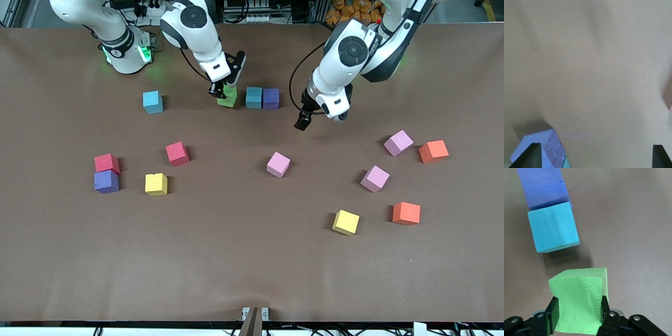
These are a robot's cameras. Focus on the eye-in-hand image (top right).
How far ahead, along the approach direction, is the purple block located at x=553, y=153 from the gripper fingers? About 148 millimeters.
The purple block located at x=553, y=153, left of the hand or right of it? Looks like left.
